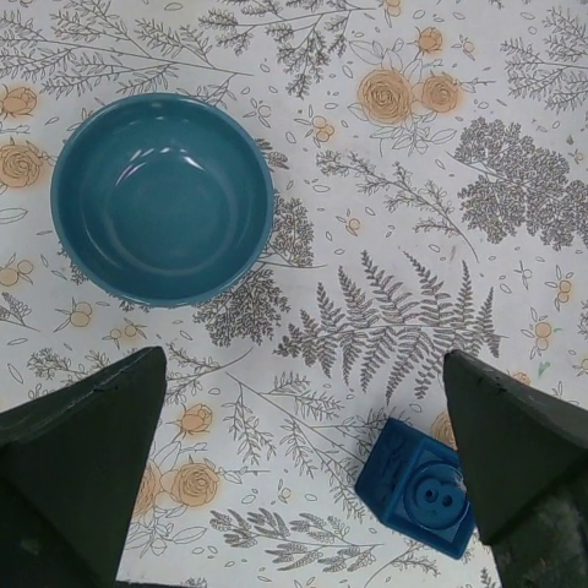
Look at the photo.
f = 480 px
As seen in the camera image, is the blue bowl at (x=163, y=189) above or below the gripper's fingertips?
above
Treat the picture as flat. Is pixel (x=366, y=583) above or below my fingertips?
below
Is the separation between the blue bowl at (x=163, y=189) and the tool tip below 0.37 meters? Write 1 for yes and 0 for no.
1
